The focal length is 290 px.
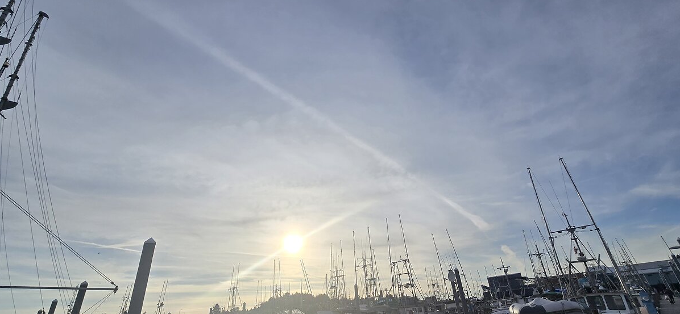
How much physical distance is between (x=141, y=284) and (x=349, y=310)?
4027 cm

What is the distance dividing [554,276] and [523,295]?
2417cm

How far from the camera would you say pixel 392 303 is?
51.9 meters

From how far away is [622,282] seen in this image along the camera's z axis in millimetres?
21894

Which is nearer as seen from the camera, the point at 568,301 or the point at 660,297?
the point at 568,301

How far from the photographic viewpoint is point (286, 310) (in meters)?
48.1

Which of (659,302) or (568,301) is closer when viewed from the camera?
(568,301)

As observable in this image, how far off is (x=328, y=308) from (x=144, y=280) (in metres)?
65.9

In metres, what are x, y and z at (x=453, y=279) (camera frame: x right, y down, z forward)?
(10.59, 11.32, 26.37)

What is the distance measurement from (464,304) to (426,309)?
24.7 m

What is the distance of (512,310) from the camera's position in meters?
21.1

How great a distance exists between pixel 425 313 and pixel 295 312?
20.5 metres

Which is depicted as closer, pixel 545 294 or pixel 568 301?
pixel 568 301

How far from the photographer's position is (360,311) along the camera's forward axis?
42.3 metres

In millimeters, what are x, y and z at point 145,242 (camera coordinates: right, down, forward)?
(-10712, 4748, 16383)

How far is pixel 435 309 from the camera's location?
173 ft

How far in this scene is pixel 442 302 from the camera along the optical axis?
65.7 metres

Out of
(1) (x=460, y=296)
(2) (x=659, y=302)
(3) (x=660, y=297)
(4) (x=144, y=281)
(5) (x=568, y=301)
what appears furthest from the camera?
(3) (x=660, y=297)

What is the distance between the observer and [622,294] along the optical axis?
2232cm

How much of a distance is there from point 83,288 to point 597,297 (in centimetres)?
4080

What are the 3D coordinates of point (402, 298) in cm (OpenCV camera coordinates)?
(1303, 2881, 5845)

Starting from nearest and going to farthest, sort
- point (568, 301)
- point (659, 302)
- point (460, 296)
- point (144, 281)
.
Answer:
point (144, 281), point (568, 301), point (460, 296), point (659, 302)

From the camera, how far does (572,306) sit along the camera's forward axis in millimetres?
19358
